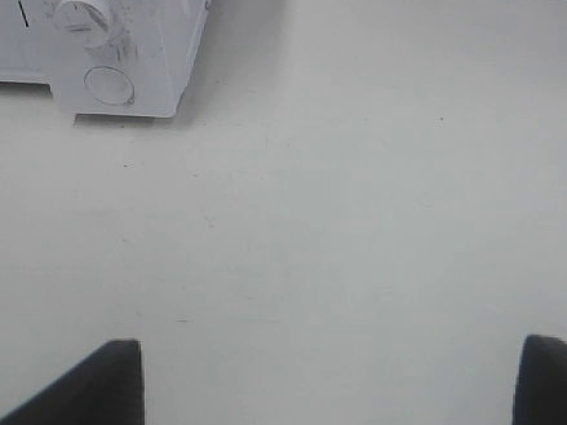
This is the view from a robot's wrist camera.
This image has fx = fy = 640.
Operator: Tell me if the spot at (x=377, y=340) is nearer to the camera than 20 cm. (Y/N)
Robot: N.
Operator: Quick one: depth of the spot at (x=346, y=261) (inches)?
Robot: 17.8 in.
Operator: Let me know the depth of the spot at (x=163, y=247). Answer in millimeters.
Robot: 463 mm.
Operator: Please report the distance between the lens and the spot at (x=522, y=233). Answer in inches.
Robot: 18.4 in.
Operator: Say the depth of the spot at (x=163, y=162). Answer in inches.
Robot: 20.5 in.
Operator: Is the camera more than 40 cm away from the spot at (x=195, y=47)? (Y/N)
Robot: Y.
